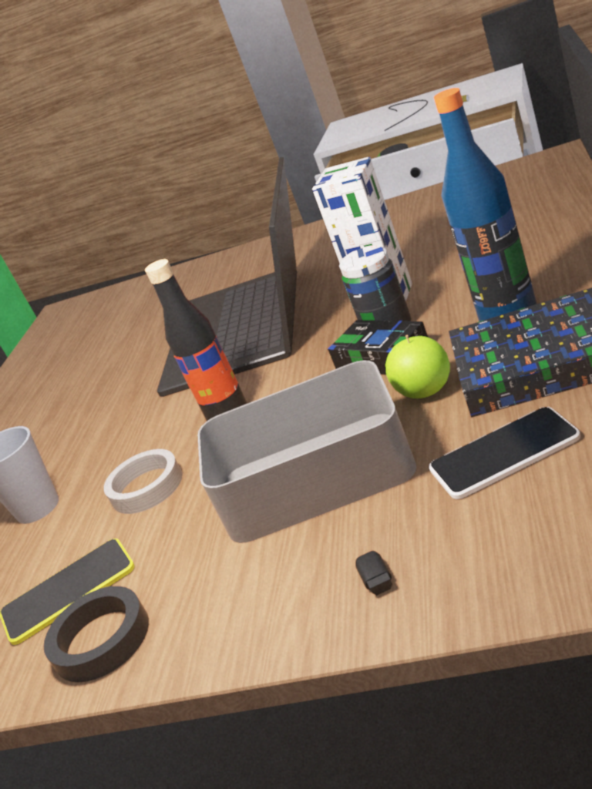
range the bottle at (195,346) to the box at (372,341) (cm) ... 22.7
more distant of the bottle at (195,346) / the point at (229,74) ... point at (229,74)
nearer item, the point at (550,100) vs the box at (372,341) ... box at (372,341)
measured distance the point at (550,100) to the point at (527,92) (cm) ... 20.5
